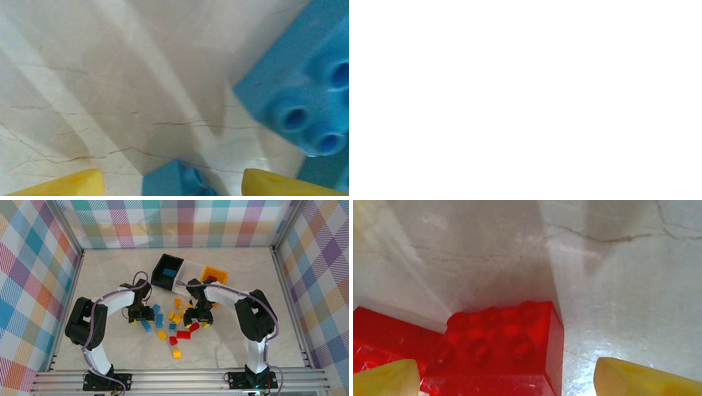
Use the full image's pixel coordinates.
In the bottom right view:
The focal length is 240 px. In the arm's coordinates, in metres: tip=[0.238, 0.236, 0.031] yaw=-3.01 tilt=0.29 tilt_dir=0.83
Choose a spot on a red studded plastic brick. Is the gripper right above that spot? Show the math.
Red studded plastic brick: pixel (505, 356)
Spot straight below the gripper: (505, 371)
Error right in the image ≈ 0.001 m
Error up in the image ≈ 0.014 m
Image right, in the arm's axes = (cos(yaw), sin(yaw)) = (cos(-3.01), sin(-3.01)) = (-0.991, -0.131)
Image up, in the arm's axes = (-sin(yaw), cos(yaw)) = (0.131, -0.991)
Move = error right × image right + error up × image up = 0.001 × (-0.991, -0.131) + 0.014 × (0.131, -0.991) = (0.001, -0.014) m
Goal = tip + move = (0.238, 0.236) + (0.001, -0.014) = (0.239, 0.222) m
Distance to move = √(0.001² + (-0.014)²) = 0.014 m
Lined up (within 0.02 m)? 0.014 < 0.02, so yes
